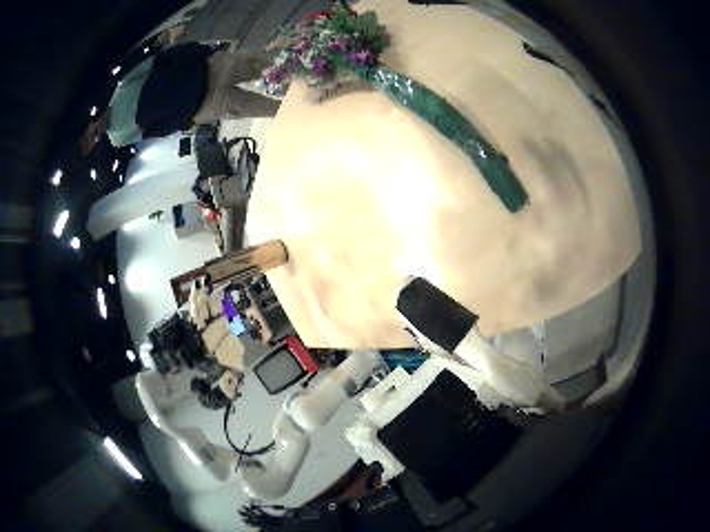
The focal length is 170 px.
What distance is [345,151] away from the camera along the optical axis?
12.12 inches

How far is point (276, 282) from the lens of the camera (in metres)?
0.79

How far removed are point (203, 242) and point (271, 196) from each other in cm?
406.6

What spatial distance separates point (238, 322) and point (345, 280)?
212.5 cm

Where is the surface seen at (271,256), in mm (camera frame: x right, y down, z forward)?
(-271, -21, 556)

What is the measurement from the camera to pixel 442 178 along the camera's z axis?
217mm

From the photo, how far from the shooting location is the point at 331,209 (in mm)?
385

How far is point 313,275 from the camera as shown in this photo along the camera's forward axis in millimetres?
532

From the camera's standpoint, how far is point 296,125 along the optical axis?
0.37 m

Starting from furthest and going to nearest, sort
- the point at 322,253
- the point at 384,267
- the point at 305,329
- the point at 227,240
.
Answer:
the point at 227,240
the point at 305,329
the point at 322,253
the point at 384,267

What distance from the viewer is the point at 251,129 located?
6.447ft

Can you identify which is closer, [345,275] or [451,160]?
[451,160]

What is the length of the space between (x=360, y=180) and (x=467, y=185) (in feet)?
0.63

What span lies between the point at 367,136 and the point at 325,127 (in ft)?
0.40

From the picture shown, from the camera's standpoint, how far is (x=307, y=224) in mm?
468

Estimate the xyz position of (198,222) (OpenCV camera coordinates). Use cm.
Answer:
(-340.0, -88.3, 292.1)

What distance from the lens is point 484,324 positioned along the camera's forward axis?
0.23 meters

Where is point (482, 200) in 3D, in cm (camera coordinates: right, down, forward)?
(18.7, -8.7, 19.0)

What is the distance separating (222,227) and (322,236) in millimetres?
3247

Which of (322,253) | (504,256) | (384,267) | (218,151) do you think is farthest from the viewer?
(218,151)

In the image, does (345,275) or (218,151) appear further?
(218,151)

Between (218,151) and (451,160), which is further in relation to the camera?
(218,151)

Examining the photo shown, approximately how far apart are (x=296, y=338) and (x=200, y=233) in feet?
11.96
